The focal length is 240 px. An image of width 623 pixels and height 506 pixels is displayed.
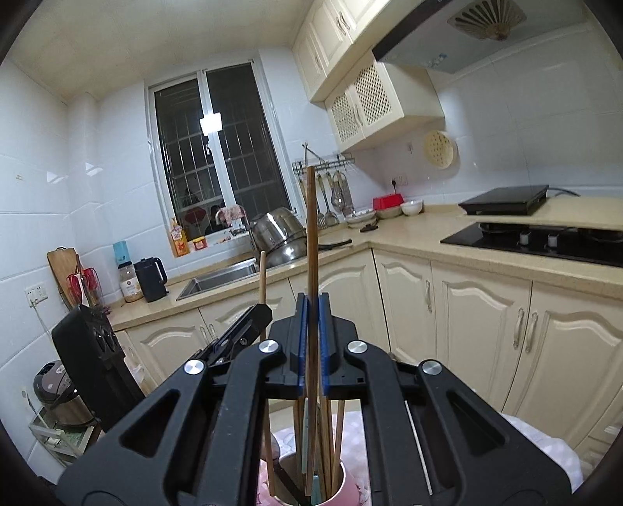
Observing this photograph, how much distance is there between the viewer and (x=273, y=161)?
164.3 centimetres

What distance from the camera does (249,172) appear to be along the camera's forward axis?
1.595 metres

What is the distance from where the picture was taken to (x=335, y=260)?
1.120 m

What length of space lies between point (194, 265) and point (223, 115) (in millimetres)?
1078

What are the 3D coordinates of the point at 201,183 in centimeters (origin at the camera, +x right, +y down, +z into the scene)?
(-77.4, -39.0, 150.1)

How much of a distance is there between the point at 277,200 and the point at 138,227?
1.010m

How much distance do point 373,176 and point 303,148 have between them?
0.577 metres

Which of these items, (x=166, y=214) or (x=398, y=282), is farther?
(x=166, y=214)

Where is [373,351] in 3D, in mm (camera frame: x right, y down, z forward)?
(21, 39, 75)

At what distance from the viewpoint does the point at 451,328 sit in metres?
0.747

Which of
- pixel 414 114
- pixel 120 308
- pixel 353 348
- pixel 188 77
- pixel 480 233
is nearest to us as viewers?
pixel 353 348

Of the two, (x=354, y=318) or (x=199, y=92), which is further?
(x=199, y=92)

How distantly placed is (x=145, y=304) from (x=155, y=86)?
161.7cm

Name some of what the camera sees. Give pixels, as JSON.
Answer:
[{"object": "black gas hob", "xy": [545, 243]}, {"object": "darker brown wooden chopstick", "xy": [310, 249]}, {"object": "steel sink", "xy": [218, 278]}, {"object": "pink ceramic utensil cup", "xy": [347, 489]}]

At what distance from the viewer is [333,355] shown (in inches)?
3.01

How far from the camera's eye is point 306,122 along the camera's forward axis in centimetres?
159.8

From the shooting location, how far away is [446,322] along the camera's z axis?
2.534 feet

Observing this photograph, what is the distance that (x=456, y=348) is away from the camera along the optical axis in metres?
0.733
